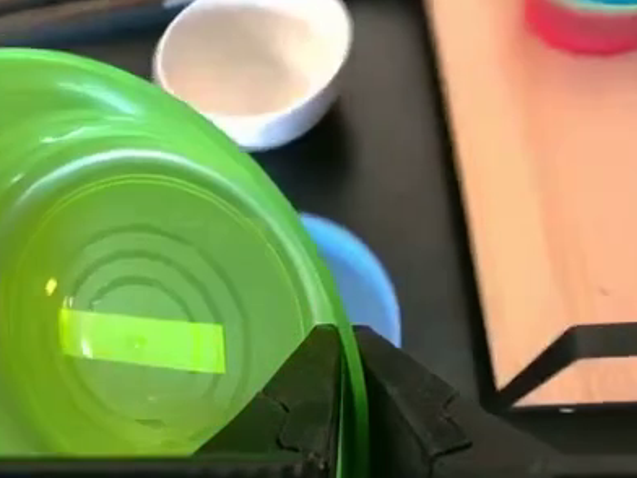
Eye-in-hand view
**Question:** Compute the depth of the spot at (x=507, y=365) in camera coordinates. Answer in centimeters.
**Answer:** 30.1

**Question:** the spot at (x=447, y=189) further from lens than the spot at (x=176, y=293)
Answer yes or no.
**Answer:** yes

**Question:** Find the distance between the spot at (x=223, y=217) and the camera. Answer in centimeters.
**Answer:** 13.0

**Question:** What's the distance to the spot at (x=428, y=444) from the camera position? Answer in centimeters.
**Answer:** 6.1

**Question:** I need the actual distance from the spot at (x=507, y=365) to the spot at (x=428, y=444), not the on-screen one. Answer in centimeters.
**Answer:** 26.2

